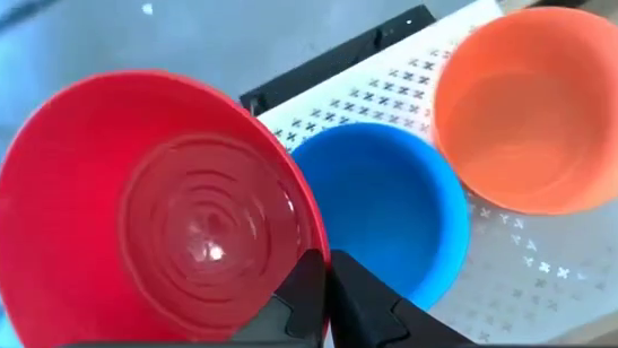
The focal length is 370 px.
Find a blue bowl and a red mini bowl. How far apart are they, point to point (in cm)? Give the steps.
Blue bowl: pixel (386, 215), depth ≈ 25.9 cm
Red mini bowl: pixel (159, 226), depth ≈ 15.0 cm
Offset in the image plane ≈ 12.0 cm
Depth offset = 25.9 − 15.0 = 10.9 cm
Total distance = √(offset in the image plane² + depth offset²) = √(12.0² + 10.9²) = 16.2 cm
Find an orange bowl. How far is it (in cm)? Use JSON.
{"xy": [537, 107], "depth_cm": 24.7}
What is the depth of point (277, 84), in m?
0.330
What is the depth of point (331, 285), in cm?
8.9
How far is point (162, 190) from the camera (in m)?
0.148
